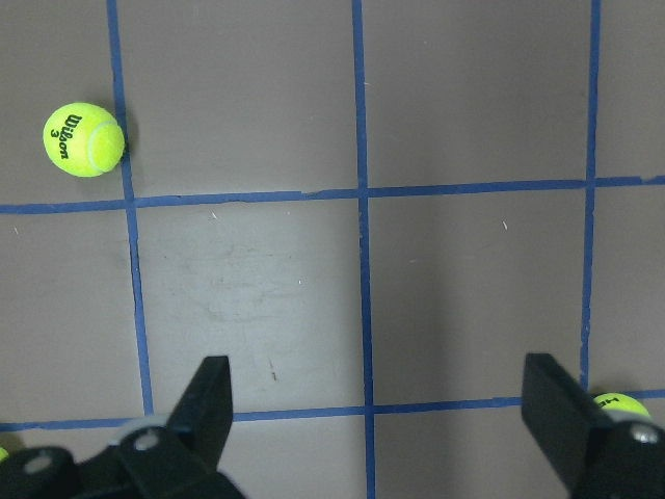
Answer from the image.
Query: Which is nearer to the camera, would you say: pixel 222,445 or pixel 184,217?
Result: Pixel 222,445
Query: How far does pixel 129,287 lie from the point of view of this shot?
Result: 50.3 centimetres
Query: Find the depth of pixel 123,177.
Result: 49.5 centimetres
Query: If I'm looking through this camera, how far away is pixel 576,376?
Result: 52.3 centimetres
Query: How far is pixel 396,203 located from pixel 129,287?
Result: 29.4 centimetres
